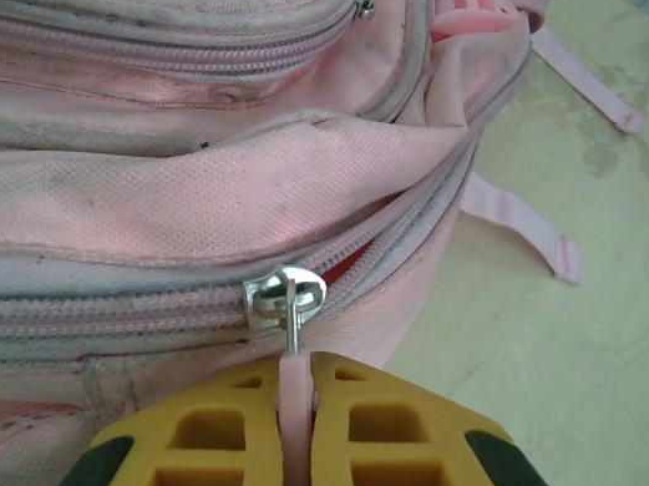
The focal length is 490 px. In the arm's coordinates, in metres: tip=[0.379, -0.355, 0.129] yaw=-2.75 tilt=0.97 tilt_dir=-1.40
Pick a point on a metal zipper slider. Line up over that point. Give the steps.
Metal zipper slider: at (293, 288)
Going straight down, the gripper lands at: (204, 413)
Error right in the picture ≈ -0.006 m (measured parallel to the ground, though from here the point appears right of the landing spot)
Error up in the picture ≈ 0.012 m
Picture right, in the arm's axes = (cos(yaw), sin(yaw)) = (cos(-2.75), sin(-2.75)) = (-0.924, -0.382)
Picture up, in the arm's axes = (-sin(yaw), cos(yaw)) = (0.382, -0.924)
Move = error right × picture right + error up × picture up = -0.006 × (-0.924, -0.382) + 0.012 × (0.382, -0.924) = (0.010, -0.009) m
Target = tip + move = (0.379, -0.355) + (0.010, -0.009) = (0.389, -0.364) m
Length of the move = √(0.010² + (-0.009)²) = 0.013 m
Lined up already (within 0.02 m)? 0.013 < 0.02, so yes
